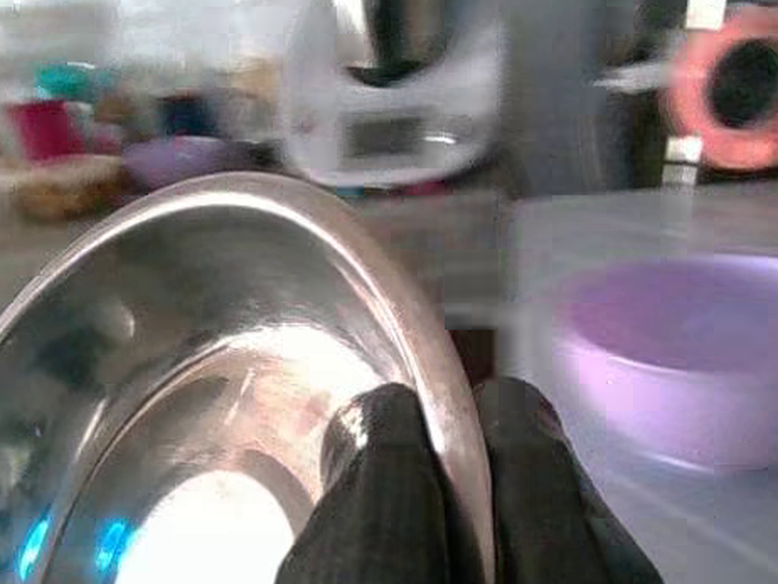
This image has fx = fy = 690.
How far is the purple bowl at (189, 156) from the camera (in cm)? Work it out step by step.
Real size: about 17.2 cm
Opposite edges: (129, 169), (243, 145)
Size in pixels = sqrt((243 - 129)^2 + (169 - 145)^2) = 116 px
Depth = focal length * real size / size in pixels = 690 * 17.2 / 116 = 102.3 cm
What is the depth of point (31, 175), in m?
0.906
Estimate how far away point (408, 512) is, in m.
0.064
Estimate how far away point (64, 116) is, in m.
1.029
